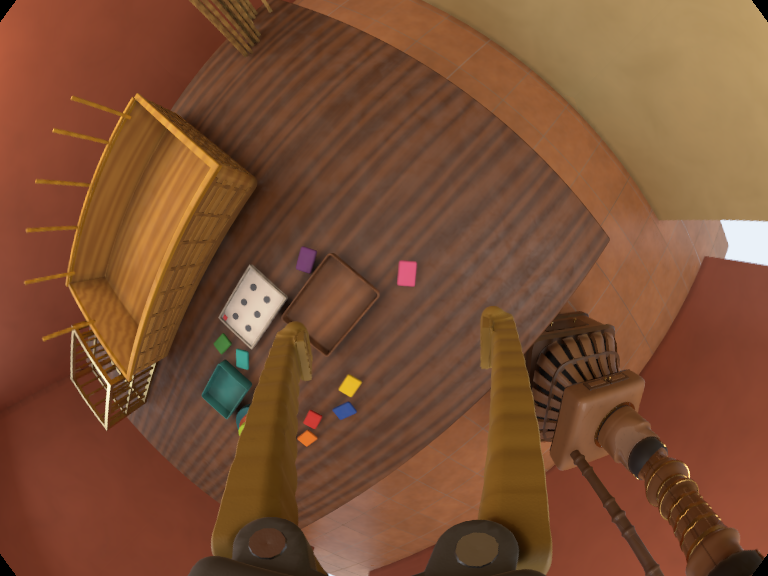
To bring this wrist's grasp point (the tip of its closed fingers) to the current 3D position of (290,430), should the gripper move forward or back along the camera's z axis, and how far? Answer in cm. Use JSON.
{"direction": "back", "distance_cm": 12.2}

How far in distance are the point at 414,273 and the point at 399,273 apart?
36 millimetres

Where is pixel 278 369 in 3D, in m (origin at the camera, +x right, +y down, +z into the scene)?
(-0.060, 0.047, 0.148)

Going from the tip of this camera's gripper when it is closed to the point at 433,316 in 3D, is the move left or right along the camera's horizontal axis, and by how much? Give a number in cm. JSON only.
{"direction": "right", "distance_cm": 11.7}

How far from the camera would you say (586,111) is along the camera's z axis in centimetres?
110.1

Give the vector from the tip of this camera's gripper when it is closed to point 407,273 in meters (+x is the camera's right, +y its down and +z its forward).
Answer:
(0.048, -0.076, 0.448)

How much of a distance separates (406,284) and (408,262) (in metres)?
0.054

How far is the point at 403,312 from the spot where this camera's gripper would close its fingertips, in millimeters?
479

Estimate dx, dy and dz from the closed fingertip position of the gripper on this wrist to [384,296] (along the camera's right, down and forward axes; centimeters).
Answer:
(-0.7, -2.0, 47.3)

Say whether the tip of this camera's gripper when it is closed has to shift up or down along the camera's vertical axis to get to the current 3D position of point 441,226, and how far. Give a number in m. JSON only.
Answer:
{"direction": "up", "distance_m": 0.191}

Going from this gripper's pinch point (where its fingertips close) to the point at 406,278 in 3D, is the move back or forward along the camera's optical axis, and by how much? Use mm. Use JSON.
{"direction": "forward", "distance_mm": 450}

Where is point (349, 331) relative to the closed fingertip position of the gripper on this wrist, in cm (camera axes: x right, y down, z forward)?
(-9.4, 6.6, 45.8)

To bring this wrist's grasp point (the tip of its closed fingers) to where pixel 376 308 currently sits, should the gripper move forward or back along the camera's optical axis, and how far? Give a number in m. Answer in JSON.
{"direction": "forward", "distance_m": 0.479}

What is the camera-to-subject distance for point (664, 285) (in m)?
1.287

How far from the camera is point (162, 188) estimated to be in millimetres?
675

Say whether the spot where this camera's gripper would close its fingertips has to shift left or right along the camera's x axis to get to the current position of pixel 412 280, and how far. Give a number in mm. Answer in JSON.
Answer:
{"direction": "right", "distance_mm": 60}

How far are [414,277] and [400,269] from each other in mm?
39

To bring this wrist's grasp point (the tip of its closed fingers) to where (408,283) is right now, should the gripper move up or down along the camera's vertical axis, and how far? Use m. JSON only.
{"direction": "up", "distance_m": 0.052}

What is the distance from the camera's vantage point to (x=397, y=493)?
165.1cm

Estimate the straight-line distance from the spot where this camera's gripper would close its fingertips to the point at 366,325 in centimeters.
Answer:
49.4
